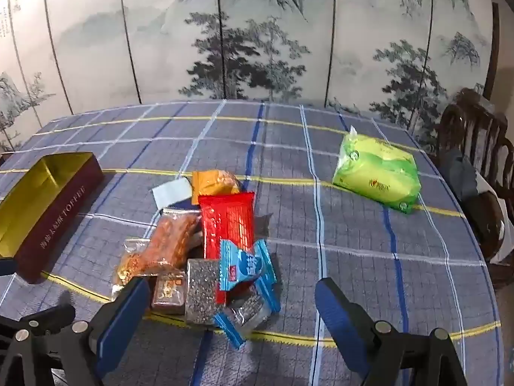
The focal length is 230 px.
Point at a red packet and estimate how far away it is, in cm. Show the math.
Position in the image: (227, 215)
Edge pixels: (203, 227), (253, 224)
Apparent span = √((253 - 203)² + (227 - 224)²) = 50 px
True span ≈ 5.2 cm
Depth = focal length × true span / apparent span = 230 × 5.2 / 50 = 23.9 cm
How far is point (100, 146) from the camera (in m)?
0.450
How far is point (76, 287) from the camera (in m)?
0.216
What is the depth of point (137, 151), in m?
0.413
